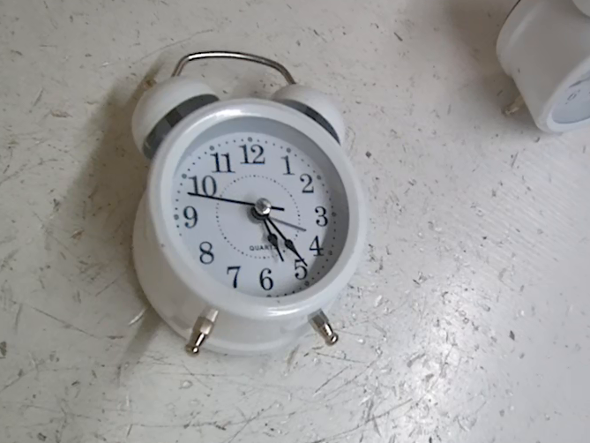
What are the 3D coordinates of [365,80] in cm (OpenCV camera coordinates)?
(3.7, -6.4, 29.6)

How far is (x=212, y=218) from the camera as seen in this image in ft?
0.715

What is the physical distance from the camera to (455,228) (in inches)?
11.26

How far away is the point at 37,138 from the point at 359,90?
14.2 cm

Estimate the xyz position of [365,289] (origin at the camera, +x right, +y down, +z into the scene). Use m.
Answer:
(0.033, 0.030, 0.265)

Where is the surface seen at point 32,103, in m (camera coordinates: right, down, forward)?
(-0.101, -0.042, 0.252)

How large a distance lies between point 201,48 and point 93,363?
0.445 ft

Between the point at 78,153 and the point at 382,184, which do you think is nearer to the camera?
the point at 78,153

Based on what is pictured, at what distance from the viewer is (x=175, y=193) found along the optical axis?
0.215 m

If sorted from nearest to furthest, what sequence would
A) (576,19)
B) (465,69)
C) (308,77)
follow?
(576,19)
(308,77)
(465,69)

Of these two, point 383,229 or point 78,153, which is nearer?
point 78,153

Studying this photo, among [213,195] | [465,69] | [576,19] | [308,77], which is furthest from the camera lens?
[465,69]

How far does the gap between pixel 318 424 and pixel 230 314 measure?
2.81 inches

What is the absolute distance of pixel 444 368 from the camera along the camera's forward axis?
26.3cm

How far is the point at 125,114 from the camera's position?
0.854 ft

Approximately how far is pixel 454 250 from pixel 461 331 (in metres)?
0.038

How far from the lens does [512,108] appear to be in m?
0.313

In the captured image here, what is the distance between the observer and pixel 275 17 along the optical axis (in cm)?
29.3

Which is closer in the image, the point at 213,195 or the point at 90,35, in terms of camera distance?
the point at 213,195

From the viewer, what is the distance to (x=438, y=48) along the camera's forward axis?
1.032ft

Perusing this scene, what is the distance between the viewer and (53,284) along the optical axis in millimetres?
233

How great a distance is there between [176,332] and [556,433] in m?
0.185

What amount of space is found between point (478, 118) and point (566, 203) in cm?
6.6
